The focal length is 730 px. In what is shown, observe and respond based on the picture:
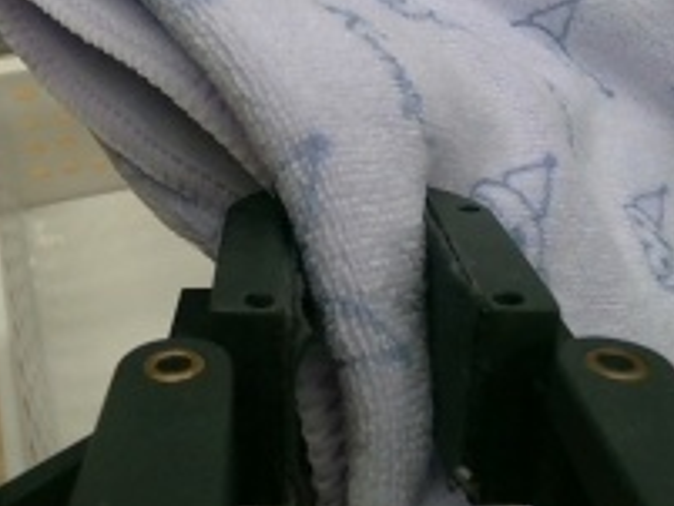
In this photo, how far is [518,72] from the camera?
13.4 centimetres

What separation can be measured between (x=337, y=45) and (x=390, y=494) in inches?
2.40

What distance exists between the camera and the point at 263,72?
0.092m

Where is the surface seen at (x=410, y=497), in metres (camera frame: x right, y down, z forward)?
(0.009, 0.030, 0.094)

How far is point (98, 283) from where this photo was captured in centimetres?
34.0

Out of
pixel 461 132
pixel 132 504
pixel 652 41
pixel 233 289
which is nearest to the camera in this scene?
pixel 132 504

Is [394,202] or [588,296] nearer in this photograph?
[394,202]

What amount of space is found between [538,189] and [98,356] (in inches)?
9.65

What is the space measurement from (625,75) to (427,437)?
11.2 centimetres

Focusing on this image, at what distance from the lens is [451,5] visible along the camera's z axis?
5.91 inches

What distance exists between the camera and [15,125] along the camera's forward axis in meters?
0.332

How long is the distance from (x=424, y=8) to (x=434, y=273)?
2.69 inches

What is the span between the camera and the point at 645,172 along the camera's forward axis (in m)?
0.166

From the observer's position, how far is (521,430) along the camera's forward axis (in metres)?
0.083

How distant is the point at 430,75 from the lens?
0.113 meters

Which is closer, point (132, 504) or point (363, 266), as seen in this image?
point (132, 504)

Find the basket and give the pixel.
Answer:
(8, 242)

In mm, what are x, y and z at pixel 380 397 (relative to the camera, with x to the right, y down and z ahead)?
(5, 17, 91)
